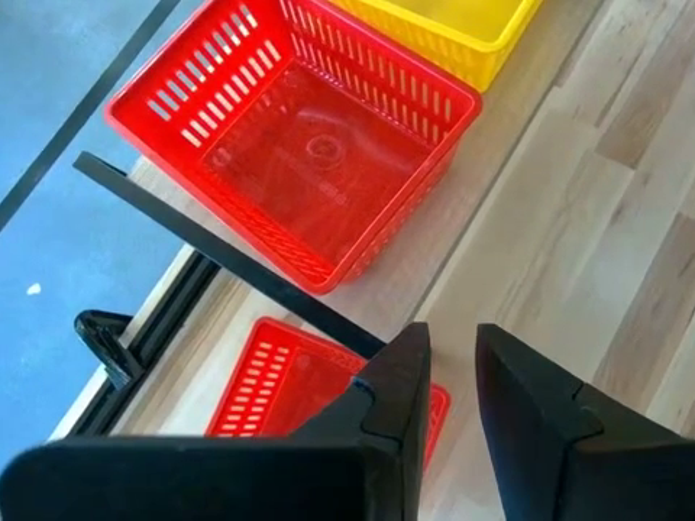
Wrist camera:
Swinging the camera left or right would put the yellow basket at pixel (461, 38) farther from the centre of view. Which is it?
1: left
2: right
1: left
If a pan meant to centre the yellow basket at pixel (461, 38) went the right way but far too far, which edge of the view would the yellow basket at pixel (461, 38) drift toward, left or right?
1: left
2: right
1: left
